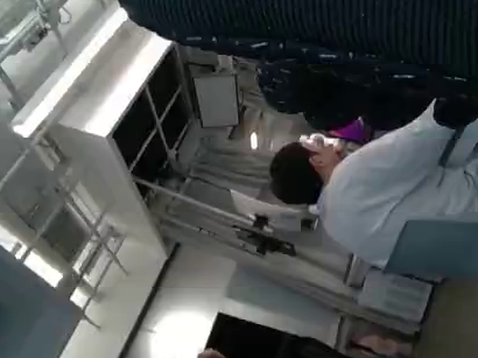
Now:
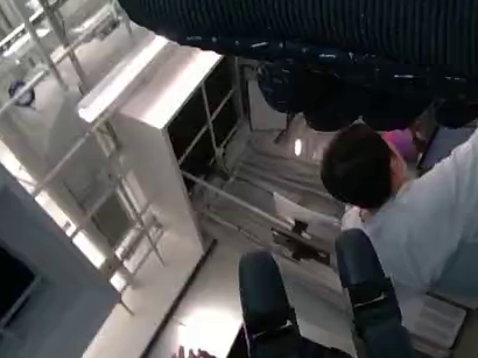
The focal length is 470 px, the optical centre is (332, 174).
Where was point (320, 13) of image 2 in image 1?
on the gripper
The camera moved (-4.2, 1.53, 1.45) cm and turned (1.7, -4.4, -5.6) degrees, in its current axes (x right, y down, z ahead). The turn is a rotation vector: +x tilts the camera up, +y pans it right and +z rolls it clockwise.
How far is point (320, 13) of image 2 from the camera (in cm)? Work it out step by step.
In image 1: it moves with the camera, so can't triangulate
Depth ≈ 7.6 cm
